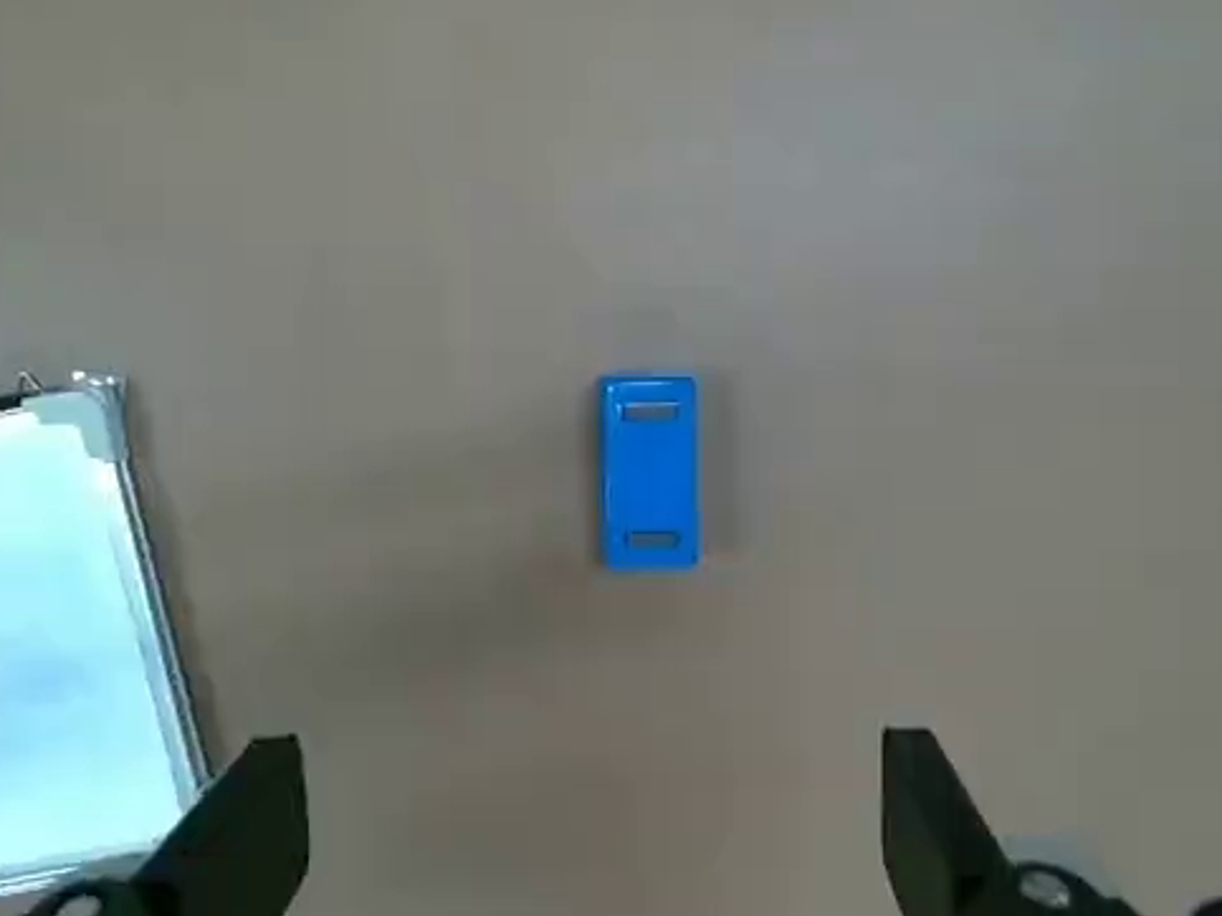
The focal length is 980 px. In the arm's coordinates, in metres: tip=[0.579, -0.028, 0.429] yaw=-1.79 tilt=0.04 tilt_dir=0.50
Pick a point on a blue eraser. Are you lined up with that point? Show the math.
Blue eraser: at (648, 408)
Going straight down, the gripper lands at: (662, 433)
Offset right in the image ≈ -0.007 m
Offset up in the image ≈ 0.014 m
Image right, in the arm's axes = (cos(yaw), sin(yaw)) = (cos(-1.79), sin(-1.79)) = (-0.217, -0.976)
Image up, in the arm's axes = (-sin(yaw), cos(yaw)) = (0.976, -0.217)
Move = offset right × image right + offset up × image up = -0.007 × (-0.217, -0.976) + 0.014 × (0.976, -0.217) = (0.015, 0.004) m
New position = tip + move = (0.579, -0.028) + (0.015, 0.004) = (0.594, -0.024) m
Length of the move = √(0.015² + 0.004²) = 0.016 m
Lined up (within 0.02 m)? 0.016 < 0.02, so yes
